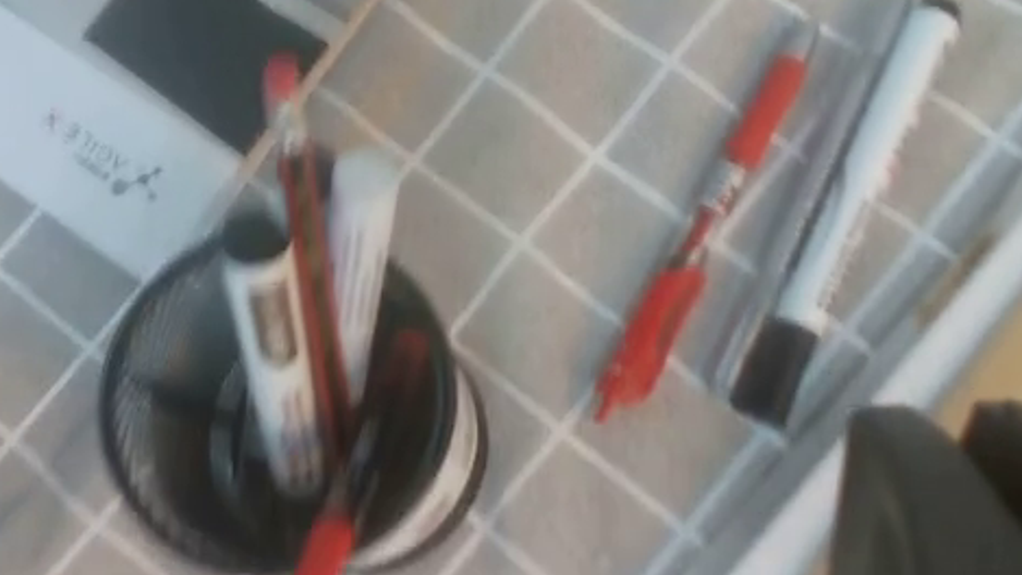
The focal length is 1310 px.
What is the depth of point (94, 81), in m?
0.453
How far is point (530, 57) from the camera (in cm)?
43.3
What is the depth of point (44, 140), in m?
0.451
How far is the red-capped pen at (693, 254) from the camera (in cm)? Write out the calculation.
True span ≈ 13.8 cm
Opposite edges: (614, 407), (812, 27)
Apparent span = √((812 − 614)² + (407 − 27)²) = 428 px
Distance = focal length × true span / apparent span = 1310 × 13.8 / 428 = 42.2 cm
